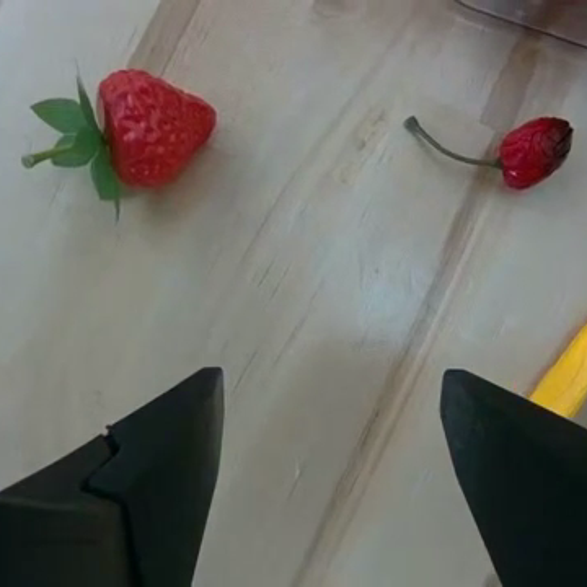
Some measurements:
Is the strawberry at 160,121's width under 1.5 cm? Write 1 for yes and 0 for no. 0
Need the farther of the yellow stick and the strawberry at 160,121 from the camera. The yellow stick
